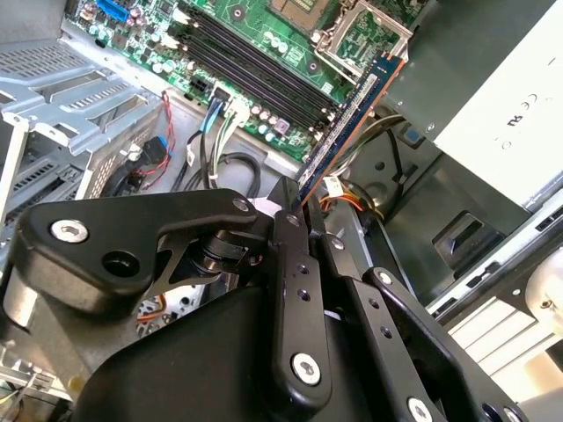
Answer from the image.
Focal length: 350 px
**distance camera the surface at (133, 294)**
6.4 cm

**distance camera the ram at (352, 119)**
13.1 cm

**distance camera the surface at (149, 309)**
28.8 cm

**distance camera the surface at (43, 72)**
23.9 cm

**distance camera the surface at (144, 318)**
27.6 cm

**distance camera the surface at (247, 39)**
29.1 cm

